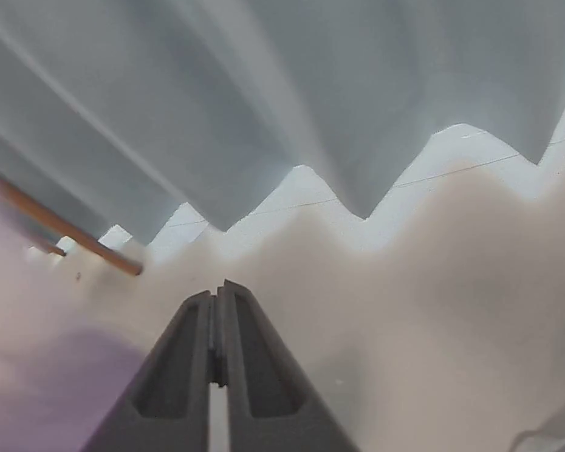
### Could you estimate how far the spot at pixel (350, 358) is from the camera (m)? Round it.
About 0.36 meters from the camera.

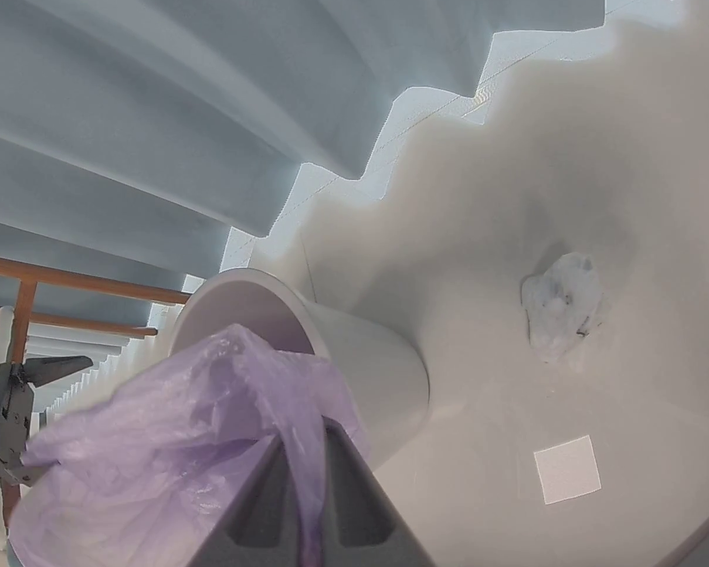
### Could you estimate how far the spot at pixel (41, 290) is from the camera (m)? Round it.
About 0.48 meters from the camera.

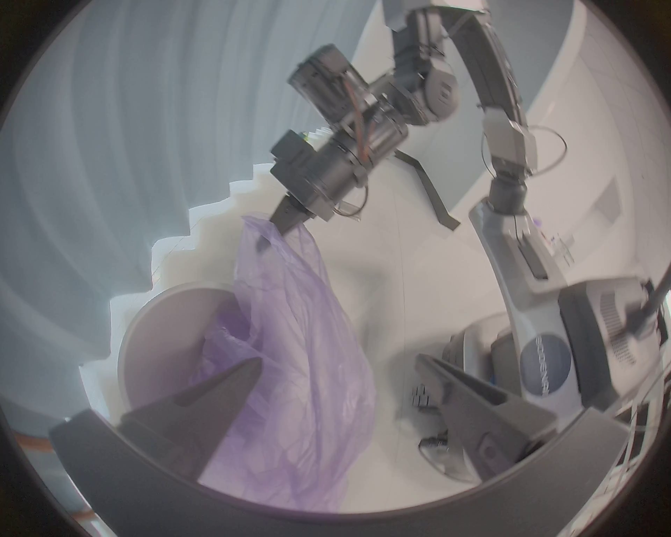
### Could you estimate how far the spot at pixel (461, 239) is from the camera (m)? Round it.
About 1.16 meters from the camera.

